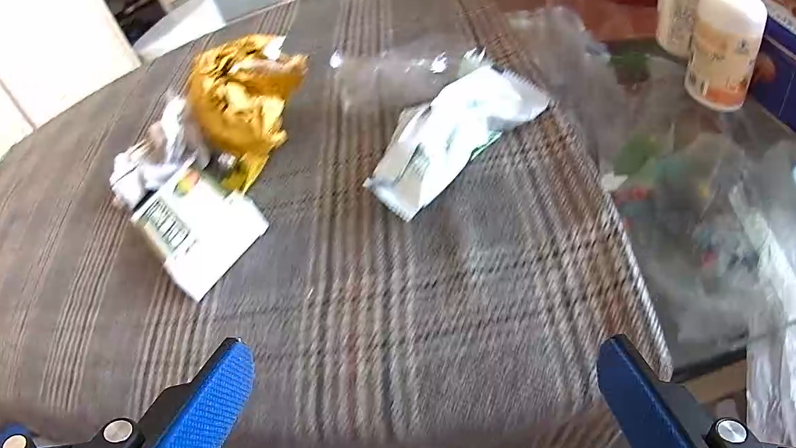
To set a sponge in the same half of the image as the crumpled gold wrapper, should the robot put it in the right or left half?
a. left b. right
a.

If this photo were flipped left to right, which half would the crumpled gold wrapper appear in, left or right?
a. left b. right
b.

